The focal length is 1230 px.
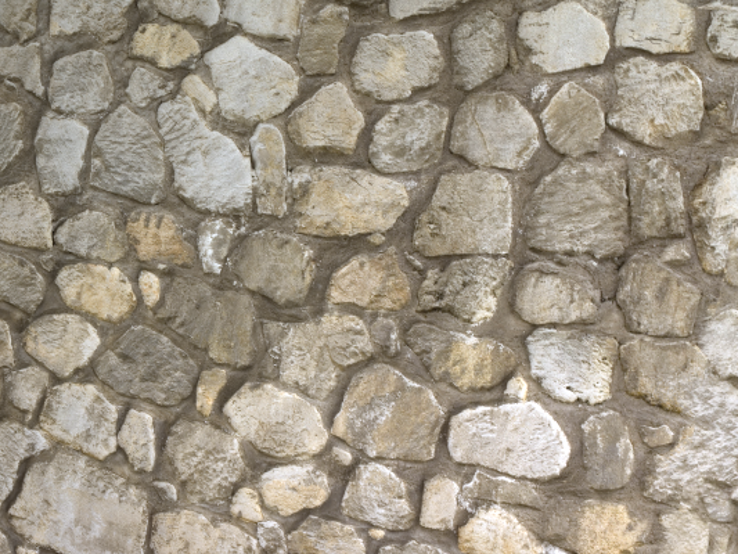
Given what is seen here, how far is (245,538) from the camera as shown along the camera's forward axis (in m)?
2.37

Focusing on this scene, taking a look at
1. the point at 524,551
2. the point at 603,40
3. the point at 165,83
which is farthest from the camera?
the point at 165,83

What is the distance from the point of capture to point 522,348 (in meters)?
2.12

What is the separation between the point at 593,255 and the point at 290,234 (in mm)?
555

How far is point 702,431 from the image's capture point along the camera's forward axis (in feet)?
6.65

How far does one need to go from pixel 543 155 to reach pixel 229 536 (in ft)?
3.13

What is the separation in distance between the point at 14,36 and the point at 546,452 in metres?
1.32

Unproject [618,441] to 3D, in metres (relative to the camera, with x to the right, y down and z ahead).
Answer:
(0.42, 0.28, 2.08)

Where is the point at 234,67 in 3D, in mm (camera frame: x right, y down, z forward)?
(-248, -386, 2257)

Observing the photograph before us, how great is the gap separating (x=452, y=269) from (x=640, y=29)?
50 centimetres

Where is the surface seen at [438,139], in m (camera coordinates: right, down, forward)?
(0.12, -0.24, 2.14)

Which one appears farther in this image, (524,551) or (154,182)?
(154,182)

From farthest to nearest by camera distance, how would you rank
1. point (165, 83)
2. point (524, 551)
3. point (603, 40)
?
1. point (165, 83)
2. point (524, 551)
3. point (603, 40)

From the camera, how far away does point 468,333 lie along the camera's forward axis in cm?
215

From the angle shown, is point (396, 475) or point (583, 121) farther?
point (396, 475)

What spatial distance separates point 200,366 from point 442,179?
1.99ft

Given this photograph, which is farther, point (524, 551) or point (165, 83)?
point (165, 83)

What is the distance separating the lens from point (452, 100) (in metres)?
2.12

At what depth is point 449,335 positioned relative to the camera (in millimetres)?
2161

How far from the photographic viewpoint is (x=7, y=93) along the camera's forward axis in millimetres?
2451

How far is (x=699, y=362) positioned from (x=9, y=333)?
4.52 feet

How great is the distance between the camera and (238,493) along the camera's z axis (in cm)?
235

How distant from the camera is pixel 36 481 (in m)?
2.53
